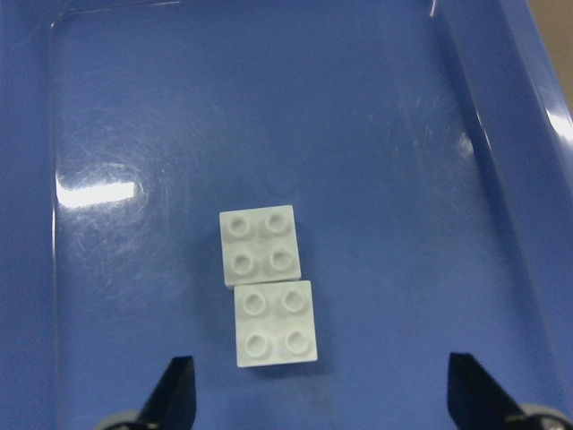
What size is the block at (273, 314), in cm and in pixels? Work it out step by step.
Physical size ≈ 3.2 cm
Edges: (271, 283), (277, 364)
Apparent size = sqrt((277 - 271)^2 + (364 - 283)^2) = 81 px
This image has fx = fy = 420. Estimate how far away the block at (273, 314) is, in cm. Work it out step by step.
Depth = focal length * physical size / apparent size = 420 * 3.2 / 81 = 16.6 cm
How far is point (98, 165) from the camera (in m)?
0.204
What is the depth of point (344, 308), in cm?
19.1
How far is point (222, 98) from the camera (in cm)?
21.6
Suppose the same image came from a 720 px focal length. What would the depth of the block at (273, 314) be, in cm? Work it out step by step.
Depth = focal length * physical size / apparent size = 720 * 3.2 / 81 = 28.4 cm
